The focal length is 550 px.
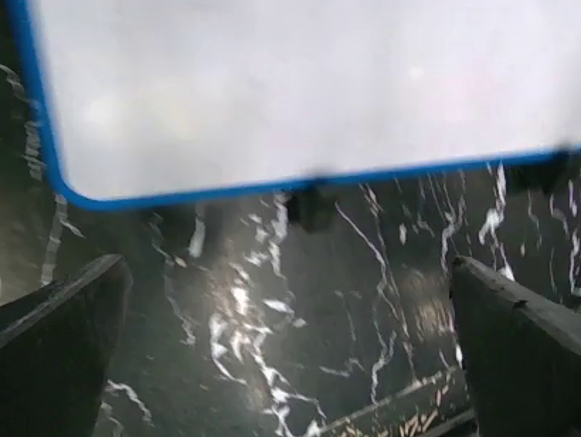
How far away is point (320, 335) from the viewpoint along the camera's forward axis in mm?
306

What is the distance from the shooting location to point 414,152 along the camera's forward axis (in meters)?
0.279

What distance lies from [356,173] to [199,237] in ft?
0.280

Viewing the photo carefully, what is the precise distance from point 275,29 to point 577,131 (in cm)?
19.6

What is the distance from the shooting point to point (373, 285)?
0.314 m

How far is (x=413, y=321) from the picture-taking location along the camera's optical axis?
32.4cm

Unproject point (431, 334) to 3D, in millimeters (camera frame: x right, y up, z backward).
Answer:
(83, -68, -329)

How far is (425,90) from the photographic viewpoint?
0.254m

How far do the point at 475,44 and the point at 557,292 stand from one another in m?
0.191

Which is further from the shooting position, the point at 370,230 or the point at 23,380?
the point at 370,230

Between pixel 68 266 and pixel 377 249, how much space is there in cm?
16.2

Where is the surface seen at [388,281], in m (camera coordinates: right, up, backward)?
(0.056, -0.036, -0.317)

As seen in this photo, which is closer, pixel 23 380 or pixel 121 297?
pixel 23 380

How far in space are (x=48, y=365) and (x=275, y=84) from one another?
0.155 m

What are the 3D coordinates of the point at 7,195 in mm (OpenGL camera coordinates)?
(-129, 11, -250)

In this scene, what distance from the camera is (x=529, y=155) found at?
0.309 metres

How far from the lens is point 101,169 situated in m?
0.231

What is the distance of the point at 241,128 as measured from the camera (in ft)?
0.779

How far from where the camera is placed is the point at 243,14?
203 mm

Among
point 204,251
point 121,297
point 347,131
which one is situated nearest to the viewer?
point 121,297

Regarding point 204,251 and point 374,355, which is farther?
point 374,355

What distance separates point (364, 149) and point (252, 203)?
0.064m

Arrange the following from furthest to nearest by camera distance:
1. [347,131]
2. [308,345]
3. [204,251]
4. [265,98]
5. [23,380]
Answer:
[308,345], [204,251], [347,131], [265,98], [23,380]
